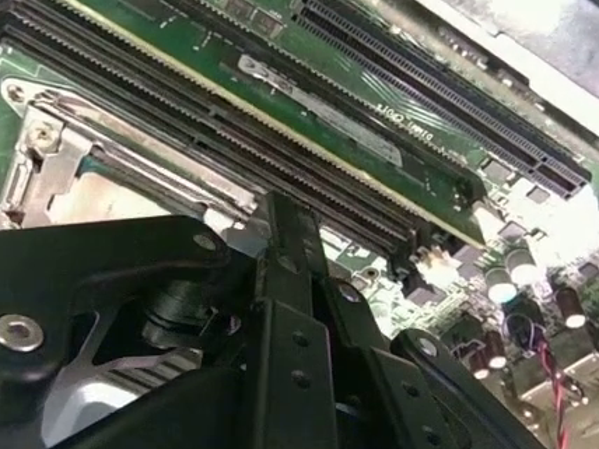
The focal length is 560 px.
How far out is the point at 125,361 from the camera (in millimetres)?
102

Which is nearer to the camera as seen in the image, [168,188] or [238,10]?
[238,10]

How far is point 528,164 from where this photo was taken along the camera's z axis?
0.503ft

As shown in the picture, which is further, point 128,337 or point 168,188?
point 168,188

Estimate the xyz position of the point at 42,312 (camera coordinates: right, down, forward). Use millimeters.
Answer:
(-36, 12, 74)

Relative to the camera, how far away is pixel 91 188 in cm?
17.2

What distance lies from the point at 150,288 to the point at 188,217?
21mm

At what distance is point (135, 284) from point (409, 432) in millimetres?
52

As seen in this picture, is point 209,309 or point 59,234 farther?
point 209,309

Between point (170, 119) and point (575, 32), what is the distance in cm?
11.2

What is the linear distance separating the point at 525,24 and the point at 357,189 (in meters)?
0.10

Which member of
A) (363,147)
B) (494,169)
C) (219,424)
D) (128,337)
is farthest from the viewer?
(494,169)

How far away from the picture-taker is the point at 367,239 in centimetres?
18.0

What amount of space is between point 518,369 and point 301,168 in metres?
0.11

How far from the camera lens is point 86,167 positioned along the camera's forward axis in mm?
170

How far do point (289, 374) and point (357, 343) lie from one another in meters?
0.03

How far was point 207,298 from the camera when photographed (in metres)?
0.11

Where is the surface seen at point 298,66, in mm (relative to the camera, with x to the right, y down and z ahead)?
(0, -42, 151)

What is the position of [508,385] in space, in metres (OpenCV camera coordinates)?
(0.076, 0.059, 0.208)

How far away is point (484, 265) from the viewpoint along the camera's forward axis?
187 mm

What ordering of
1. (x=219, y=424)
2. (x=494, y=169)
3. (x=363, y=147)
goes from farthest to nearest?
(x=494, y=169)
(x=363, y=147)
(x=219, y=424)

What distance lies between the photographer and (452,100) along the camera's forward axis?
14.4cm

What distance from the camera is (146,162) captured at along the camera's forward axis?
0.17m
